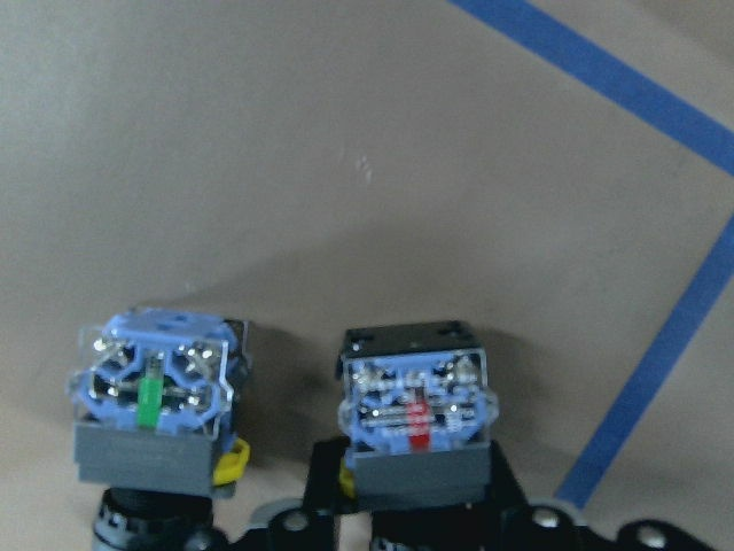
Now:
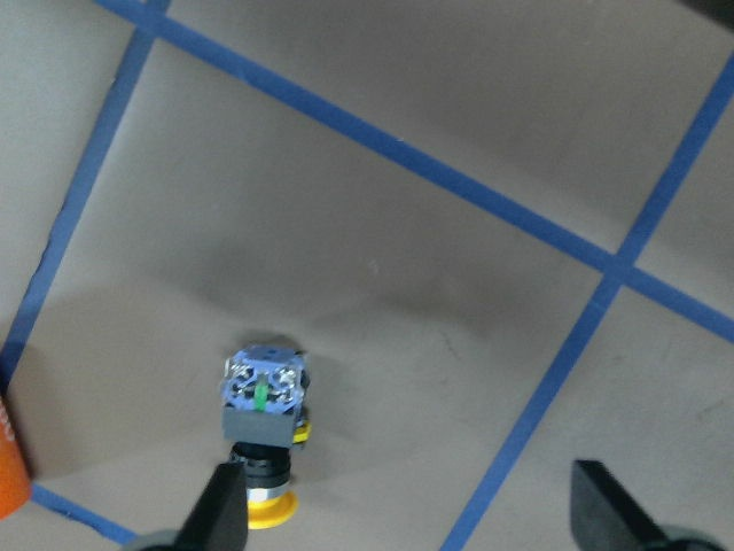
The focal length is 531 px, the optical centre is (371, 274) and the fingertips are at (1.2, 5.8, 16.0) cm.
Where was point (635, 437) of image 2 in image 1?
out of view
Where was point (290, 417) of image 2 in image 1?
[207, 439]
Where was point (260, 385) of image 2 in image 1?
[150, 378]
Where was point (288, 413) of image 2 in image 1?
[203, 432]
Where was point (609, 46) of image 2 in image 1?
out of view
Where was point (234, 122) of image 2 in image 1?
out of view
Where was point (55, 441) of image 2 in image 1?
out of view
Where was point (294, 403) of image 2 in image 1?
[214, 411]
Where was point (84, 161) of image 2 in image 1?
out of view
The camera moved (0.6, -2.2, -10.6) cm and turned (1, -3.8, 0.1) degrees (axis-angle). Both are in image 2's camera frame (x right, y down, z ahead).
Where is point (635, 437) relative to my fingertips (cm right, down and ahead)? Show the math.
Match in image 1: out of view, so can't triangulate
Estimated depth ≈ 25.7 cm
Right of the camera = (x - centre x) * depth / focal length = (635 - 371) * 25.7 / 531 = 12.8 cm
Down from the camera = (y - centre y) * depth / focal length = (437 - 274) * 25.7 / 531 = 7.9 cm
Offset = (right, down, depth) - fingertips = (12.8, 7.9, 25.7) - (1.2, 5.8, 16.0) = (11.6, 2.1, 9.7) cm
Would the fingertips close on that exact spot? no
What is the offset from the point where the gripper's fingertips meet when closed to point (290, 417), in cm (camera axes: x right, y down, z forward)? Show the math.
Match in image 1: (207, 439)
Lens distortion: small
Corrected for the turn = (207, 439) rotated by (-1, 3.8, -0.1) degrees = (244, 446)
Shift in x = 244 - 290 = -46 px
Pixels from centre = 244 - 371 = -127 px
Depth = (focal length * move right - pixels from centre * move ahead) / shift = (531 * 0.6 - (-127) * (-10.6)) / (-46) = (318.6 - 1346.2) / (-46) = -1027.6 / (-46) = 22.3 cm
Right of the camera = (x - centre x) * depth / focal length = (290 - 371) * 22.3 / 531 = -3.4 cm
Down from the camera = (y - centre y) * depth / focal length = (417 - 274) * 22.3 / 531 = 6.0 cm
Offset = (right, down, depth) - fingertips = (-3.4, 6.0, 22.3) - (1.2, 5.8, 16.0) = (-4.6, 0.2, 6.3) cm
Would the fingertips close on that exact spot? no
